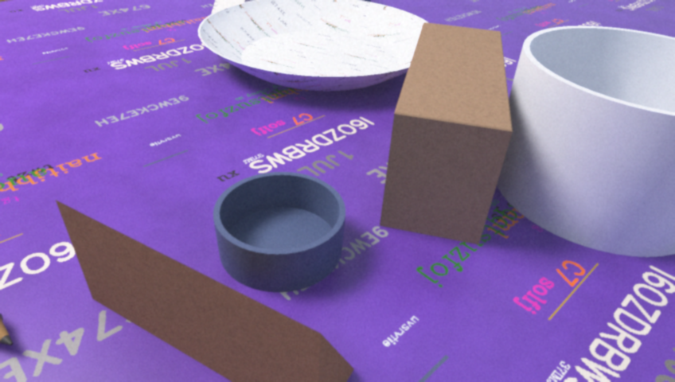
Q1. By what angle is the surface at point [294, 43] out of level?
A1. 0°

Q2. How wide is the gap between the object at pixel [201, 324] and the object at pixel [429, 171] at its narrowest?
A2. 4 inches

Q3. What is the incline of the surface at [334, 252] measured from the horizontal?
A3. 88°

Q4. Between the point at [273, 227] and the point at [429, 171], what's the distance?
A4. 4 inches

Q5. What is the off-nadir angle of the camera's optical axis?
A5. 54°

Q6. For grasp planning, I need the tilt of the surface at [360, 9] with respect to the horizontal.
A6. 41°

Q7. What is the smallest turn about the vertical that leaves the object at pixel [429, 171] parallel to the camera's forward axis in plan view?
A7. 12°

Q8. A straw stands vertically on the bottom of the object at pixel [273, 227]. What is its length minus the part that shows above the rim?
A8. 1 inch

